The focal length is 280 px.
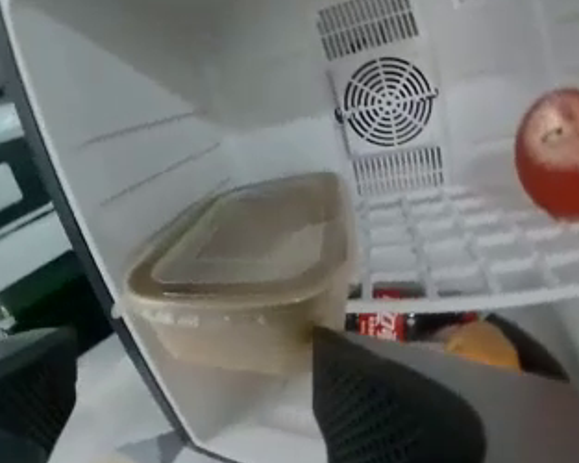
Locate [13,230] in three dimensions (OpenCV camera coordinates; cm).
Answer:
(-48.0, 1.3, 33.8)

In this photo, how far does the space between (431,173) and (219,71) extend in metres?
0.240

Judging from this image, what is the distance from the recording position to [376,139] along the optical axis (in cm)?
27.1

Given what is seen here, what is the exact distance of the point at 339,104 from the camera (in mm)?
263

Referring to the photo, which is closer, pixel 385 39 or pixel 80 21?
pixel 80 21

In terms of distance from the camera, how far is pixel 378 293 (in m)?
0.314

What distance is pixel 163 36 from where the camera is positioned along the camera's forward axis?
0.646 feet

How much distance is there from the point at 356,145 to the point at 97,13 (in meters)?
0.255

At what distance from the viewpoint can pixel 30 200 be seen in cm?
36.7

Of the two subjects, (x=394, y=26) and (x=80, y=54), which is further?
(x=394, y=26)

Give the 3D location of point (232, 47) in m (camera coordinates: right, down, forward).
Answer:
(-0.049, -0.190, 0.249)

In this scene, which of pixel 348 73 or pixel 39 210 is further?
pixel 39 210

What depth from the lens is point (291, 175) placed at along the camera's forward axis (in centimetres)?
31.0

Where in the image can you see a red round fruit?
(570, 152)

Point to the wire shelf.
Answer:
[489,249]

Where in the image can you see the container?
[246,267]

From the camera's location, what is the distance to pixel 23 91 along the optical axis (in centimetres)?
9.6

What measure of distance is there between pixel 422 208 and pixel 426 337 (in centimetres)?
14.3

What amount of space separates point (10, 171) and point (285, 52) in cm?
50.7

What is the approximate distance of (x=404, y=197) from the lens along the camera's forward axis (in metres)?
0.280
